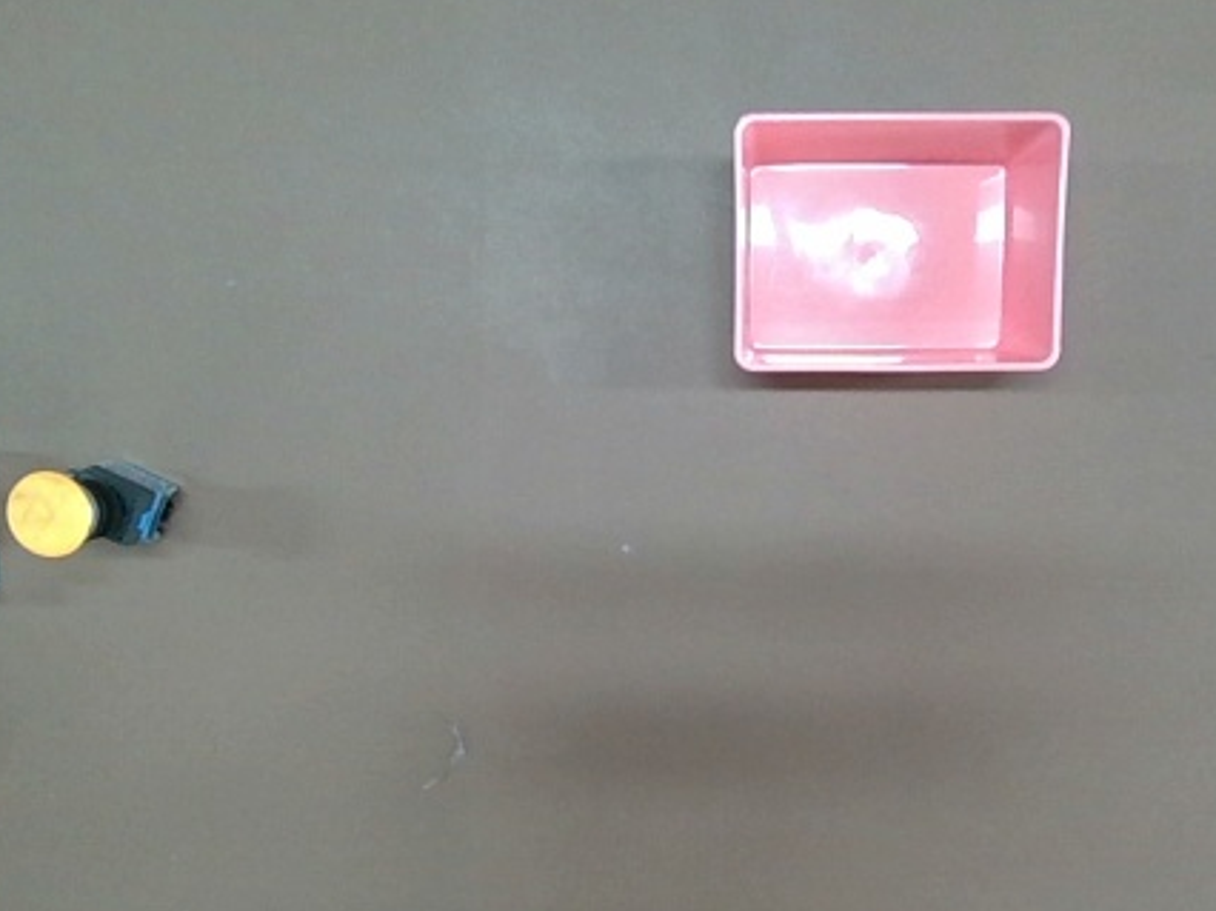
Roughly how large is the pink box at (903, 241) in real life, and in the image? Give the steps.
Physical span ≈ 14.9 cm
Edge pixels: (737, 241), (1060, 241)
Span in the image = 1060 − 737 = 323 px
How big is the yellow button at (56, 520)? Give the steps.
Physical span ≈ 3.9 cm
Edge pixels: (19, 483), (81, 545)
Span in the image = √((81 − 19)² + (545 − 483)²) = 88 px
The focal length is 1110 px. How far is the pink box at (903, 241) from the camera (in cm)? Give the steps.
Depth = focal length × physical span ÷ span in the image = 1110 × 14.9 ÷ 323 = 51.2 cm
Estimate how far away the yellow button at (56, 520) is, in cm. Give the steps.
Depth = focal length × physical span ÷ span in the image = 1110 × 3.9 ÷ 88 = 49.2 cm
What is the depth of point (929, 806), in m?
0.598
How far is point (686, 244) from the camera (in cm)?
54.8
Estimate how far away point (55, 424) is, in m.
0.562
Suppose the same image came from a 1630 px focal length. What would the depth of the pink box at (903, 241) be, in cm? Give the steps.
Depth = focal length × physical span ÷ span in the image = 1630 × 14.9 ÷ 323 = 75.2 cm
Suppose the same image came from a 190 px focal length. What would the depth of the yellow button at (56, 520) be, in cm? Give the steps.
Depth = focal length × physical span ÷ span in the image = 190 × 3.9 ÷ 88 = 8.4 cm
